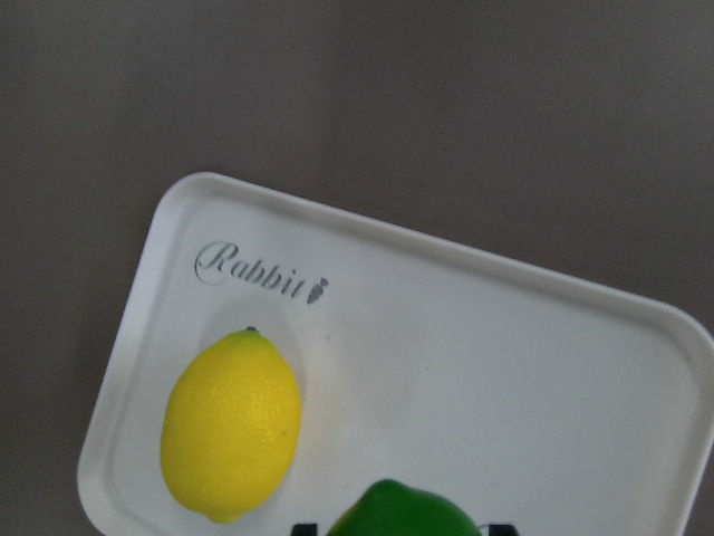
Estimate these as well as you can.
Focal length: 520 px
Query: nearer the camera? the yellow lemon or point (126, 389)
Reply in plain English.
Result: The yellow lemon is closer.
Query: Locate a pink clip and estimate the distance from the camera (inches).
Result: This image doesn't seem to have a pink clip in it.
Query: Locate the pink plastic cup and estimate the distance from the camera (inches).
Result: I'd need a view that shows the pink plastic cup, and this one doesn't.
